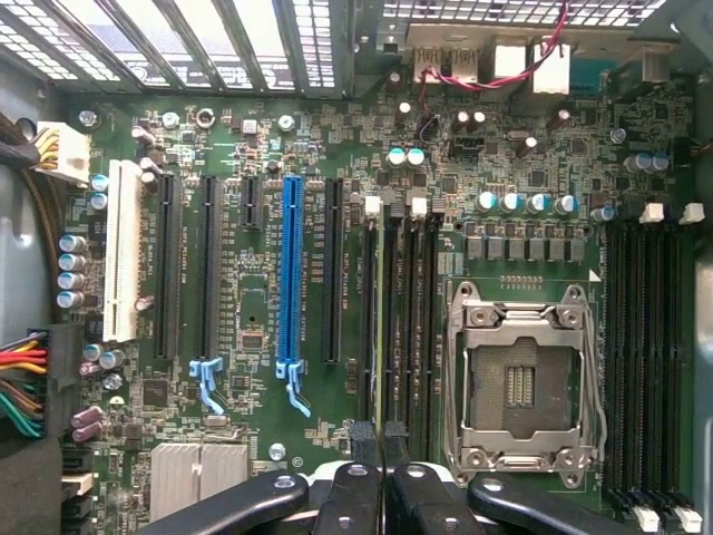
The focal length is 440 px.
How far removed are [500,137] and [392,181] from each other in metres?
0.060

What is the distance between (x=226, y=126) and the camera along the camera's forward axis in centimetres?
22.2

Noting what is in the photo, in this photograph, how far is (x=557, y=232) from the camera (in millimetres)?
224

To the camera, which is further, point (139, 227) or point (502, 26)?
point (139, 227)

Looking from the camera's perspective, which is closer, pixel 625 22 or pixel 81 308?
pixel 625 22

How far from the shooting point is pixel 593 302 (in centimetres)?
22.4

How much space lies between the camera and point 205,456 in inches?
8.31

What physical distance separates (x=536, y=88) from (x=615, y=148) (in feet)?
0.211

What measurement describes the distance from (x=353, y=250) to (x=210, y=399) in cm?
9.9

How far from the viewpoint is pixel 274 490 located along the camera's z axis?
0.281 ft

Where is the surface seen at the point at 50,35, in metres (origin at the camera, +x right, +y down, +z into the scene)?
(-0.120, -0.093, 0.170)

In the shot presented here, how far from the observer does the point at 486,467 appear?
0.710 ft

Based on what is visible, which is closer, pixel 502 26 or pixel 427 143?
pixel 502 26

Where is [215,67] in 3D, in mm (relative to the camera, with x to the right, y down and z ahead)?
(-63, -92, 196)

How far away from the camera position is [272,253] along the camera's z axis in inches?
8.71

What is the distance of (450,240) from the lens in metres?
0.223

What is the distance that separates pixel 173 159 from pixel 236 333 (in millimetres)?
93

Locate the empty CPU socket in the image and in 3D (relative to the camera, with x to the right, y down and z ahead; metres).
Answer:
(523, 385), at (0.084, 0.057, 0.220)
